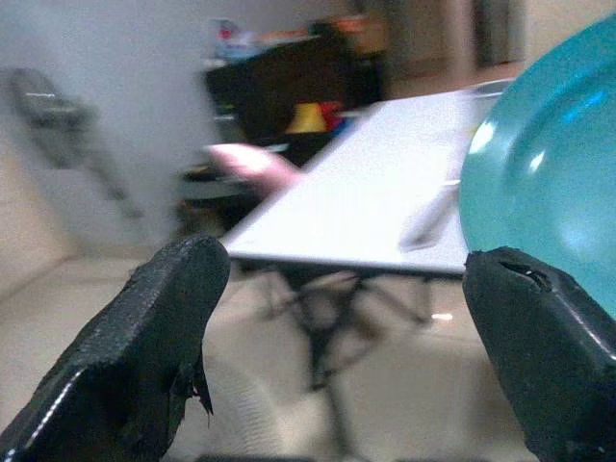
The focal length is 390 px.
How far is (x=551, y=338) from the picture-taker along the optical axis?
0.07 m

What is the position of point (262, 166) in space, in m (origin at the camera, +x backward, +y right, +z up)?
(-0.909, -0.116, 0.152)

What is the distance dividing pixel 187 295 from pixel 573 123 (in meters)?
0.23

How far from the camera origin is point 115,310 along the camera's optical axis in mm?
67

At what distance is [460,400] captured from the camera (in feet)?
2.93

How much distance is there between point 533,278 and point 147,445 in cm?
7.6

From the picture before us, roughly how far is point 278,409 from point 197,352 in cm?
96.5

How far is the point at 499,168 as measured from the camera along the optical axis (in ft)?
0.78

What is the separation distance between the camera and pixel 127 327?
6.2 cm

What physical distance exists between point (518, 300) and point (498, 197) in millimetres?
180

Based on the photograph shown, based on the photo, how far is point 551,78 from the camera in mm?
221

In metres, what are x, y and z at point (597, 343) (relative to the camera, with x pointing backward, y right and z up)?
(-0.061, 0.044, -0.017)

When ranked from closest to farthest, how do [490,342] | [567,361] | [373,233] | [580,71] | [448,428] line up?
1. [567,361]
2. [490,342]
3. [580,71]
4. [373,233]
5. [448,428]

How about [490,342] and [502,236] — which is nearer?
[490,342]

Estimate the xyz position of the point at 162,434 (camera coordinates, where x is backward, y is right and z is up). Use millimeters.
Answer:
(-67, -26, -35)

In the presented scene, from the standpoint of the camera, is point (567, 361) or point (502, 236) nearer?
point (567, 361)

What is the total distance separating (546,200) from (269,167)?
0.74 m

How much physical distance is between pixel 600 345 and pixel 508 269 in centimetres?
2.4

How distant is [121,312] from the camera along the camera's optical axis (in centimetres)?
6.6

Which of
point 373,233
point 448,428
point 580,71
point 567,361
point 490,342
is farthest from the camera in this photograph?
point 448,428

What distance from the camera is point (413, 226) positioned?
0.43m

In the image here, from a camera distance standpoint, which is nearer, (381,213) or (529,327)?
(529,327)

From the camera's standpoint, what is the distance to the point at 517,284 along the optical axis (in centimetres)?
7.8
